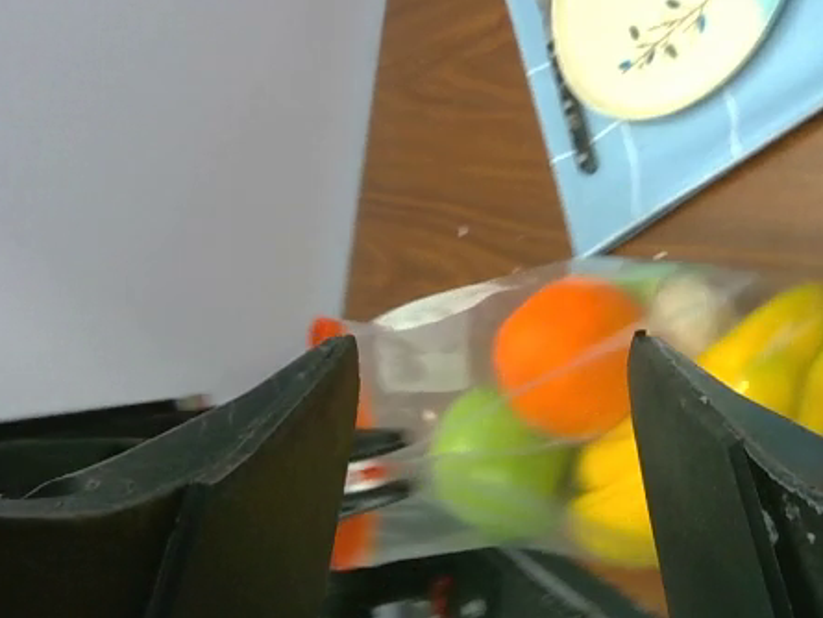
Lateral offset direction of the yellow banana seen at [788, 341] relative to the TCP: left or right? right
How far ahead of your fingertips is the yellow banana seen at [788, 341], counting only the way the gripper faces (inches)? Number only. 3.8
